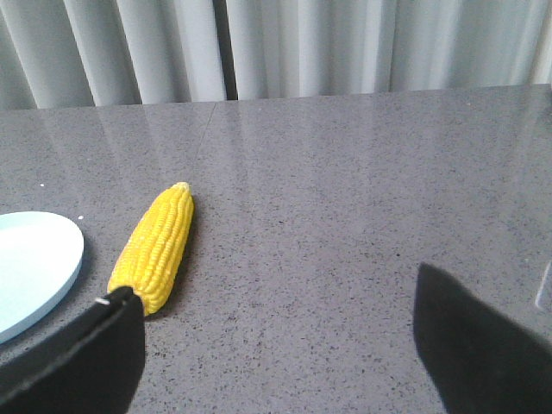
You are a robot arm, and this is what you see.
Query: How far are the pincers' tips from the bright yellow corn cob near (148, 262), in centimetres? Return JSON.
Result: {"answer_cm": 26}
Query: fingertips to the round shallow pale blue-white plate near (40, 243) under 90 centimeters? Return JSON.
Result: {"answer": true}
